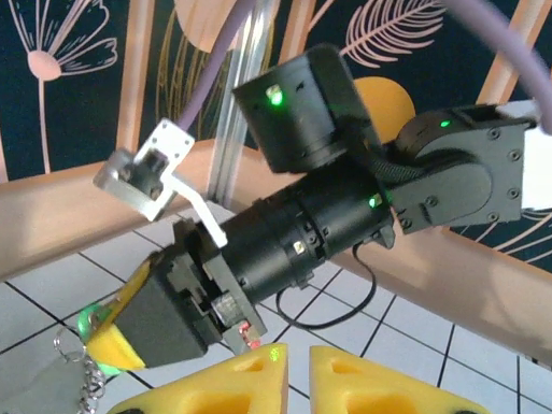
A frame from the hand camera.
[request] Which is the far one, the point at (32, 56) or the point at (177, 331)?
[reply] The point at (32, 56)
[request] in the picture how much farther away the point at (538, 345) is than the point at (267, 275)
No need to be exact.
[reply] 438 millimeters
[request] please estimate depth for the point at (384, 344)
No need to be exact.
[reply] 577 millimeters
